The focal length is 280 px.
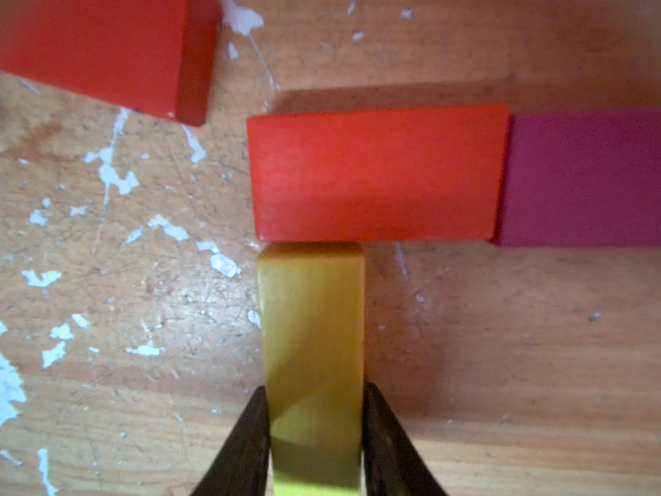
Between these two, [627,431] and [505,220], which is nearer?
[505,220]

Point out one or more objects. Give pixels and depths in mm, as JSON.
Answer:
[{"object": "flat red block", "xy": [375, 171], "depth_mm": 65}, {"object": "magenta block", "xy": [597, 180], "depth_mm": 65}]

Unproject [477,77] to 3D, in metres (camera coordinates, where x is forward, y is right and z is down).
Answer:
(0.073, 0.038, -0.041)

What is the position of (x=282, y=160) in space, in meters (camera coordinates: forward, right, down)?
(0.065, -0.012, -0.019)

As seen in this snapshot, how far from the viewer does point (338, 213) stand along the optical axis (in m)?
0.07

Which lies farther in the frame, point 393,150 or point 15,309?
point 15,309

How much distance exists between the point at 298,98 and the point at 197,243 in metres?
0.05

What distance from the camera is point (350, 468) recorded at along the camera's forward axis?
0.08 m

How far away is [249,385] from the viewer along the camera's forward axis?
0.10 m

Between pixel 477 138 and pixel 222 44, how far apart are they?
0.222ft

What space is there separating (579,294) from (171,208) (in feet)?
0.42

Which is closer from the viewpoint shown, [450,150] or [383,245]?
[450,150]

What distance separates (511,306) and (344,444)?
64 millimetres

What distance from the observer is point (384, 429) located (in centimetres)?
7.5

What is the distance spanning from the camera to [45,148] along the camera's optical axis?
8.1 cm

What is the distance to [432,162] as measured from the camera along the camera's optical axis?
0.211 ft

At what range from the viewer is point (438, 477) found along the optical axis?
10.7 centimetres

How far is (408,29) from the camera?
7.0 cm
